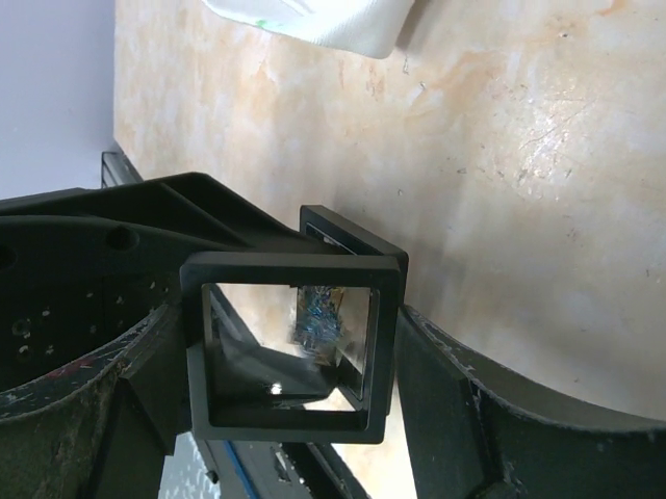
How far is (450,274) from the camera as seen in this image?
0.159 m

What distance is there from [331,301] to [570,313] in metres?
0.075

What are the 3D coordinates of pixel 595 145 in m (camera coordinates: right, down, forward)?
(0.067, -0.027, 0.119)

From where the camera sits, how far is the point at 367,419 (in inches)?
6.20

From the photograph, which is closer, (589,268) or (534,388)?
(534,388)

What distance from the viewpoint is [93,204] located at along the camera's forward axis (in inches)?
5.81

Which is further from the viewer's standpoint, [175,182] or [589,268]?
[175,182]

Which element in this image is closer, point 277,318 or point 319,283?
point 319,283

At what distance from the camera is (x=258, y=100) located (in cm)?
26.1

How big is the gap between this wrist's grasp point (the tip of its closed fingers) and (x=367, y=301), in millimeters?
26

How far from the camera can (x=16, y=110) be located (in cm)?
56.9

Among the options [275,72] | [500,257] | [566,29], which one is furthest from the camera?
[275,72]

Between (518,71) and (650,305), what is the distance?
0.237 ft

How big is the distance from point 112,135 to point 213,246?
539 mm

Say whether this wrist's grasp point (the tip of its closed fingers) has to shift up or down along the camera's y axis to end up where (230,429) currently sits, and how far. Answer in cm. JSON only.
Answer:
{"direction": "down", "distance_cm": 4.3}

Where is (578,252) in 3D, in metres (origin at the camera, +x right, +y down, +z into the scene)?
(0.065, 0.001, 0.124)

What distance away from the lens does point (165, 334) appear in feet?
0.361

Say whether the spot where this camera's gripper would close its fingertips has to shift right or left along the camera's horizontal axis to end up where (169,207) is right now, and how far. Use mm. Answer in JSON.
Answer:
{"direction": "left", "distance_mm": 48}

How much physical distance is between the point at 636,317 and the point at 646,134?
1.73 inches

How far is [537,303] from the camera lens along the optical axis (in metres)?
0.135

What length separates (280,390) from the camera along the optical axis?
0.164 metres

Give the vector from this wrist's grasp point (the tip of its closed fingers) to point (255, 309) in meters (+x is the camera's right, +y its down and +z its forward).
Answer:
(-0.016, 0.001, 0.023)

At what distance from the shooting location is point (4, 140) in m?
0.577

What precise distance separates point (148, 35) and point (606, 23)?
42.8cm

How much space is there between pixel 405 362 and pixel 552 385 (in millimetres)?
44

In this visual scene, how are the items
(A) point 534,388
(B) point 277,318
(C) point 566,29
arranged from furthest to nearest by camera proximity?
1. (B) point 277,318
2. (C) point 566,29
3. (A) point 534,388

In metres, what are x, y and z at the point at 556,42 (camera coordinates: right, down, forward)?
(0.060, -0.056, 0.125)
